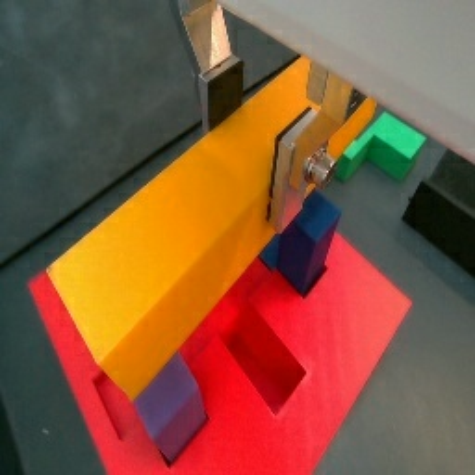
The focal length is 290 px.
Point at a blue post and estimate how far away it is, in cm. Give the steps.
Pixel: (308, 242)
Edge pixels: (284, 277), (334, 208)
Apparent span = sqrt((334 - 284)^2 + (277 - 208)^2) = 85 px
Real span: about 6.2 cm
Distance = focal length * real span / apparent span = 290 * 6.2 / 85 = 21.2 cm
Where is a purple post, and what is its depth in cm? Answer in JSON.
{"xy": [173, 405], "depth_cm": 15.1}
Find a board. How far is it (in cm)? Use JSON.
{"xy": [353, 325], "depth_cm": 23.0}
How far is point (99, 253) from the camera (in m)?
0.10
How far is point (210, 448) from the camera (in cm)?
19.1
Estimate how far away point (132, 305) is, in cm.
9.5
